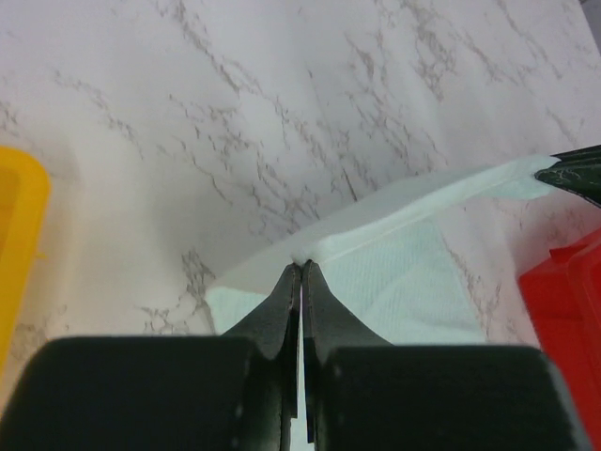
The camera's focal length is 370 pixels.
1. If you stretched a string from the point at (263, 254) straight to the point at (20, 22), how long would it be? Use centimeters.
23.7
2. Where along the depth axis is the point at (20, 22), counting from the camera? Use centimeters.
25.6
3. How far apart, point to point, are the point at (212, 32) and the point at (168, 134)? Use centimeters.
10.3
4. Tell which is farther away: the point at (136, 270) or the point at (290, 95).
point at (290, 95)
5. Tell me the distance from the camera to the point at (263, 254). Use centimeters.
29.2
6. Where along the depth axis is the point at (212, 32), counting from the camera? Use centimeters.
31.2
